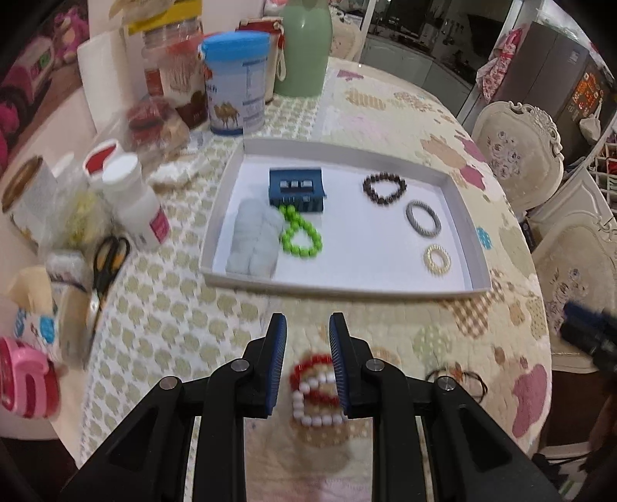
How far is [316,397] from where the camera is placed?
18.6 cm

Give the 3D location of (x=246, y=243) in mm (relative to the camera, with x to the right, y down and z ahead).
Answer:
(-56, -15, 210)

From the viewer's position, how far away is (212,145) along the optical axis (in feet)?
1.072

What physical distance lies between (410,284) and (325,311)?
0.350ft

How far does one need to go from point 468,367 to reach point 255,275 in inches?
10.55

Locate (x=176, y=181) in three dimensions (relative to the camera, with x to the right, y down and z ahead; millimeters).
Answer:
(-167, -98, 255)

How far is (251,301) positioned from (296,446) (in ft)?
0.487

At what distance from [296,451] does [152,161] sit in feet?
1.311

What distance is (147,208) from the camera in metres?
0.192

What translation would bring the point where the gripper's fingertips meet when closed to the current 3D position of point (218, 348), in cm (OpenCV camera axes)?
(-8.3, 4.8, 6.8)

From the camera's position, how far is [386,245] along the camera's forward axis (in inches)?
10.85

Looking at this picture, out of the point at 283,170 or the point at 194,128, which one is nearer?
the point at 283,170

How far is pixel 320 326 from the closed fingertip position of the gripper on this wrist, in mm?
98

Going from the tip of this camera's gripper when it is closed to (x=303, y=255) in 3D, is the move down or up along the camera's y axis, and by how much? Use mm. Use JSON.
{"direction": "up", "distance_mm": 39}

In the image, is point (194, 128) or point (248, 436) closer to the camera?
point (248, 436)

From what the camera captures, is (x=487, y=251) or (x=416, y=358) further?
(x=487, y=251)

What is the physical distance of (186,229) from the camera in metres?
0.250

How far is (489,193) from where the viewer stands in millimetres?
392

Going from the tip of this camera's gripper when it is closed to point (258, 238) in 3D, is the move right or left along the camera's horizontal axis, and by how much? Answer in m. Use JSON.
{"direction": "left", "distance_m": 0.046}

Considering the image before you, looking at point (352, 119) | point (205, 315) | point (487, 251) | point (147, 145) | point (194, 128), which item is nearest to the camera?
point (205, 315)

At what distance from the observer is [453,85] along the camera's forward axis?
1.710 meters

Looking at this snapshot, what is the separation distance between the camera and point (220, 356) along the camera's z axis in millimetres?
195

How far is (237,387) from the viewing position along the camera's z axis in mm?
69

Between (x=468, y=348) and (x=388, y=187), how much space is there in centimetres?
24.9

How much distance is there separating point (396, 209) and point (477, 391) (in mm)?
270

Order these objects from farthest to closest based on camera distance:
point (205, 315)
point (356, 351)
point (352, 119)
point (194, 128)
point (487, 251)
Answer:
1. point (352, 119)
2. point (194, 128)
3. point (487, 251)
4. point (205, 315)
5. point (356, 351)

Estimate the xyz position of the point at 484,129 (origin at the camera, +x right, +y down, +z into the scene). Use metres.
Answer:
(0.743, -0.546, 0.685)
